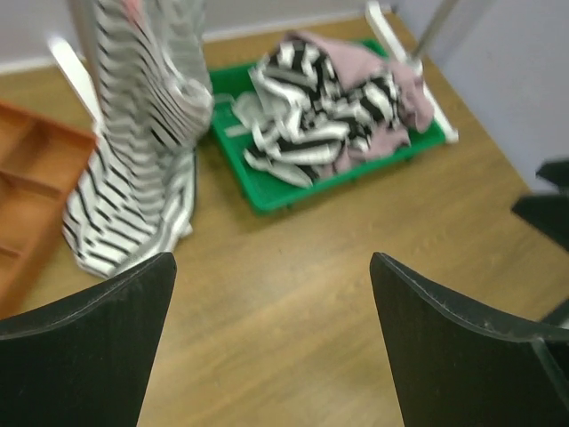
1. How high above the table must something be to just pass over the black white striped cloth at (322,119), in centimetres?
12.8
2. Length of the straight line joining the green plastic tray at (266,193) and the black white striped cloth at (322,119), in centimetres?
13.9
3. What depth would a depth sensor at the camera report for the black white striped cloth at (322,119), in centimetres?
51.9
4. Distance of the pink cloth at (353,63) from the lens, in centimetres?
54.7
